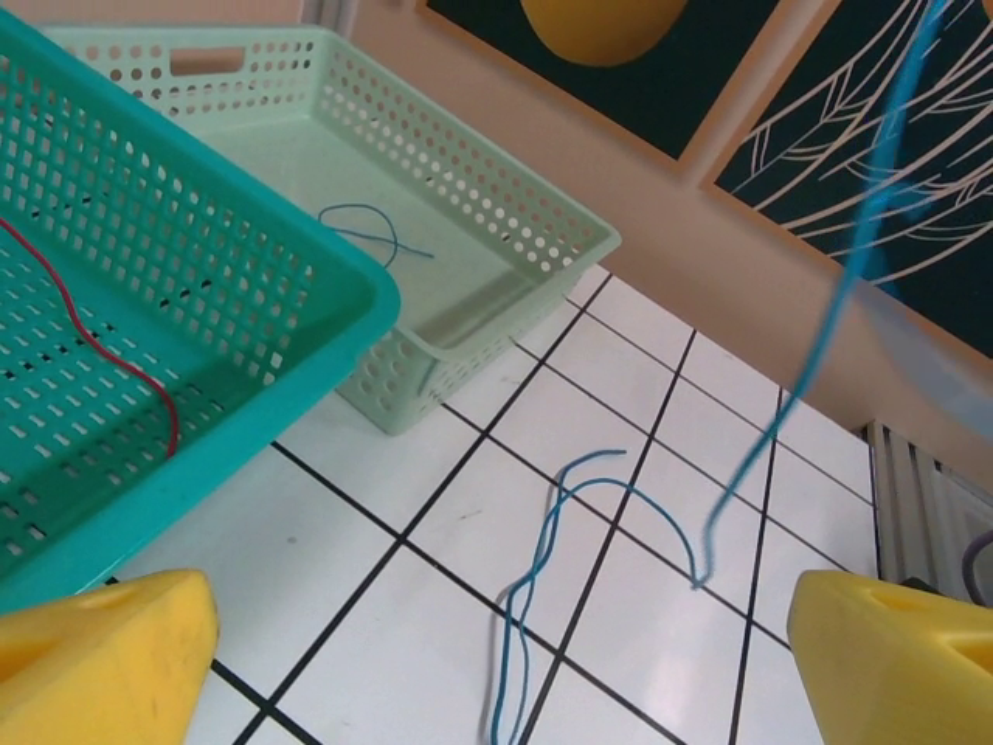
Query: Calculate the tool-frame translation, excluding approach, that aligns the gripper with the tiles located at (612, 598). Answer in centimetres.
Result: 6.5 right and 19.6 down
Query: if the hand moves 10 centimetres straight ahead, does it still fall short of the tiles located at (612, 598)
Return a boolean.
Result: true
